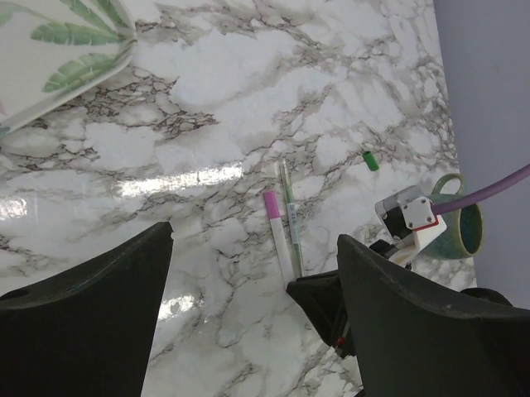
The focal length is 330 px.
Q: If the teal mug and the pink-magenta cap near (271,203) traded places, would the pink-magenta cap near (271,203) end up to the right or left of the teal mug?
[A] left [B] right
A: B
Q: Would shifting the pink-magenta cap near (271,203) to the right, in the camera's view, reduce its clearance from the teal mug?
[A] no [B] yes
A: B
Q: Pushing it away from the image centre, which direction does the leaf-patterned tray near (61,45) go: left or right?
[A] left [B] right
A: A
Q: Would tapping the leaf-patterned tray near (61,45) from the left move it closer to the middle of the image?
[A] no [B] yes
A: B
